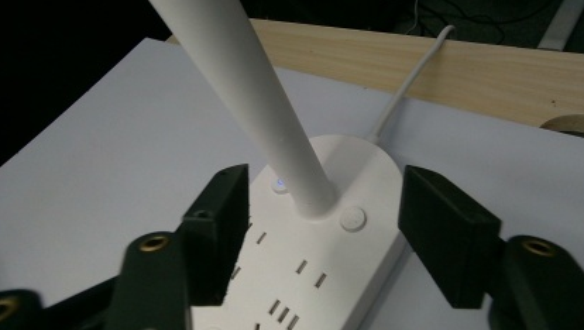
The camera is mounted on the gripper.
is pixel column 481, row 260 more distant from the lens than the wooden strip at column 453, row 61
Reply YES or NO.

NO.

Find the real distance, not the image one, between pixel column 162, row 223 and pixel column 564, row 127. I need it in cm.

It's about 31.1 centimeters.

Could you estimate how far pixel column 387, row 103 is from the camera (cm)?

24.2 centimeters, roughly.

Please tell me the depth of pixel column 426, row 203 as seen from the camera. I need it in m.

The depth is 0.086 meters.

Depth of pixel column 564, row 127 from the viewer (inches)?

It's roughly 8.3 inches from the lens.

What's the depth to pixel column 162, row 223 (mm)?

I'd say 256 millimeters.

